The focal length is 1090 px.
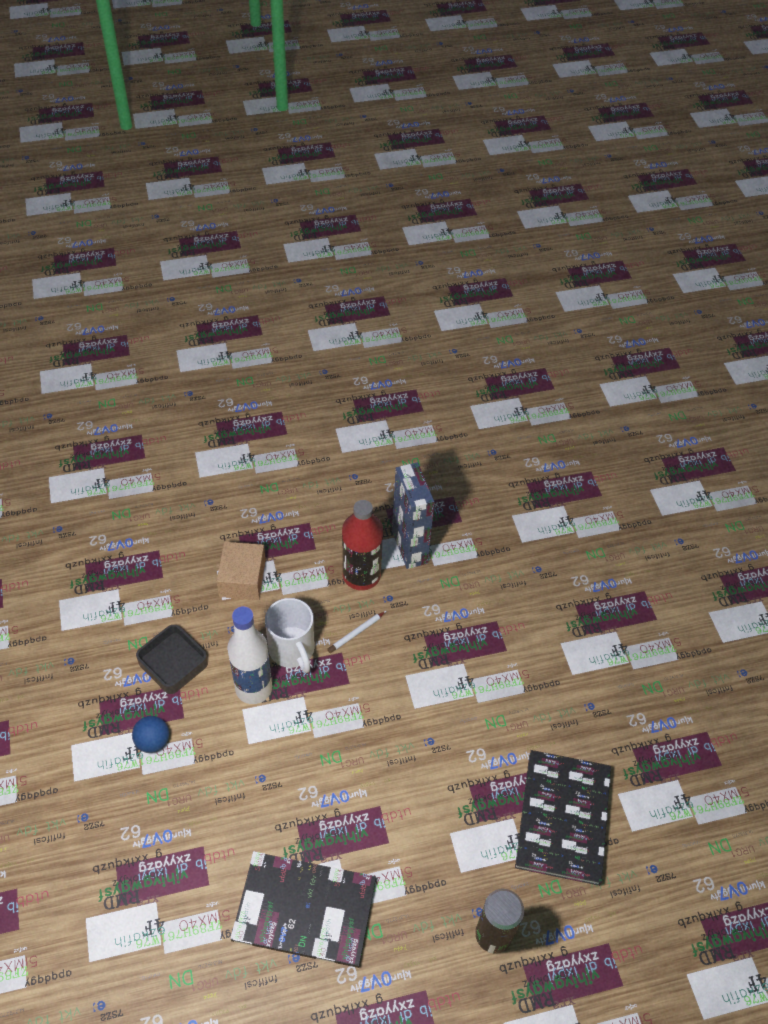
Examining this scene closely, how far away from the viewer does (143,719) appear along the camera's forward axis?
1.670 m

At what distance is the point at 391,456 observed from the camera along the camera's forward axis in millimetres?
2047

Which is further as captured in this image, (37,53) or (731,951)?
(37,53)

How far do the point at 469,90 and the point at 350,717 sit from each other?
1.733 meters

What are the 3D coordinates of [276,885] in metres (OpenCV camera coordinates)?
(-0.155, 0.538, 1.567)

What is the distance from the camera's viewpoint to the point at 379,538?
5.809ft

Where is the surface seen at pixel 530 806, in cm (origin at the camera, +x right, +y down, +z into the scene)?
(22.2, 44.5, 164.5)

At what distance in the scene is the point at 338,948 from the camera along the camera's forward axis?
151.9 centimetres

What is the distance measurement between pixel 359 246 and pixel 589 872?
1411 millimetres

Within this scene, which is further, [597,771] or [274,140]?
[274,140]

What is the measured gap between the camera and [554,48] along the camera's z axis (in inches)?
112.47

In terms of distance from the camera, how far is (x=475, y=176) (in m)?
2.539

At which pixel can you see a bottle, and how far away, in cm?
(249,659), 162.8 cm

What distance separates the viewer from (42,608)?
183.6 centimetres

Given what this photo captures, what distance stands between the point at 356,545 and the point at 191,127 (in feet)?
4.479

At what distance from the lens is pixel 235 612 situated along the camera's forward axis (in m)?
1.577

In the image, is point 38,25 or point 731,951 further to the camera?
point 38,25

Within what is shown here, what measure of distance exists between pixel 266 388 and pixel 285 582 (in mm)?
451
